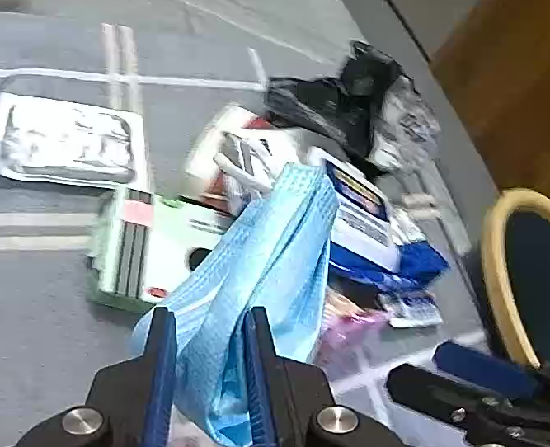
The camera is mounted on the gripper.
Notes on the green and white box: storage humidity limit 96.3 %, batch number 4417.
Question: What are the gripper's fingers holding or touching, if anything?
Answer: They seem to be gripping a crumpled light blue face mask.

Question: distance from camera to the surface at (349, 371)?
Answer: 304 mm

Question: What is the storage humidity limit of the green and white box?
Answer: 96.3 %

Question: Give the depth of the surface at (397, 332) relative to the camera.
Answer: 338 mm

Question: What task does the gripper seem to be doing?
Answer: It seems to be picking items out of a pile of mixed litter and packaging.

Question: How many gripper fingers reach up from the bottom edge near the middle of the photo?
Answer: Two gripper fingers reach up from the bottom edge.

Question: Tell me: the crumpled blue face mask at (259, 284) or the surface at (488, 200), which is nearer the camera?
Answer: The crumpled blue face mask at (259, 284)

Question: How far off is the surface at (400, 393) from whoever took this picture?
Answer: 208 mm

